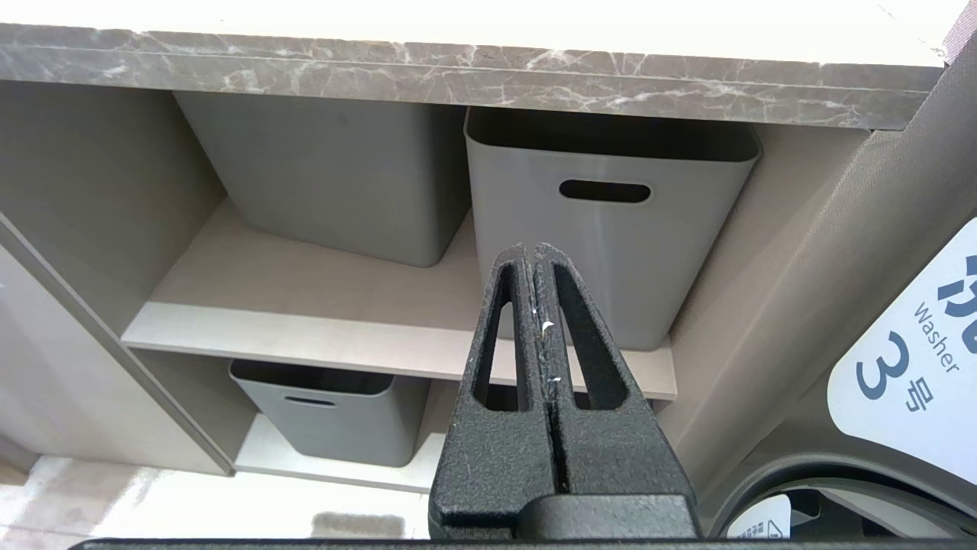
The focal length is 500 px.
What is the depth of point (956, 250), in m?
0.23
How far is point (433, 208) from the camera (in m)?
0.66
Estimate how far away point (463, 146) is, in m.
0.68
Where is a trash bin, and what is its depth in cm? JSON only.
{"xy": [612, 186], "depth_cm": 45.8}
